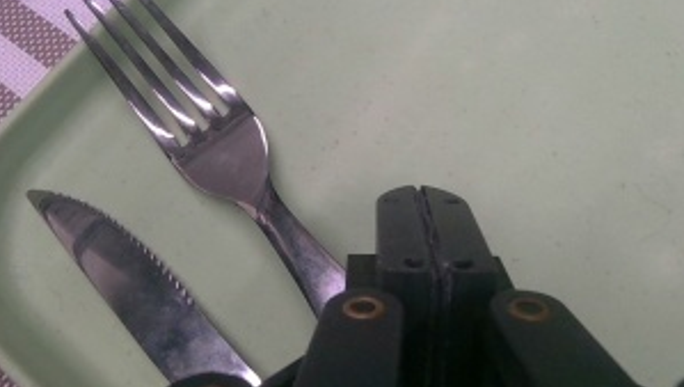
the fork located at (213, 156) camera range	5.1 inches
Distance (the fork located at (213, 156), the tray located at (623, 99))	4.1 inches
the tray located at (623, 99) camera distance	4.8 inches
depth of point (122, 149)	5.3 inches
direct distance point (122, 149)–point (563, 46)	4.7 inches
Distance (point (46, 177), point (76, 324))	1.6 inches
